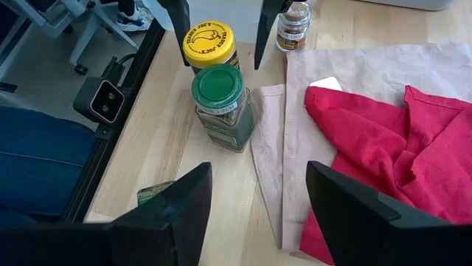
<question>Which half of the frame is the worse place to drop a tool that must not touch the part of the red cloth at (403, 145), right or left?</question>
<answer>Right.</answer>
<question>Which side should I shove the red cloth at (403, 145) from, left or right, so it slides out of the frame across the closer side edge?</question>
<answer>Left.</answer>
